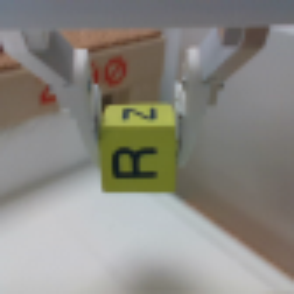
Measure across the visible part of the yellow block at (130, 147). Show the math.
True size ≈ 4.0 cm
Edge pixels: (99, 147), (176, 147)
Size in the image = 176 - 99 = 77 px
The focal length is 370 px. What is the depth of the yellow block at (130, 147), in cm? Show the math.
Distance = focal length × true size / size in the image = 370 × 4.0 / 77 = 19.2 cm
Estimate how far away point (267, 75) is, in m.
0.253
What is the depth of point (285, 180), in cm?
27.3
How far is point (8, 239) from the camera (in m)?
0.252
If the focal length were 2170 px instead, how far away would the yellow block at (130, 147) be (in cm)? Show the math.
Distance = focal length × true size / size in the image = 2170 × 4.0 / 77 = 112.7 cm
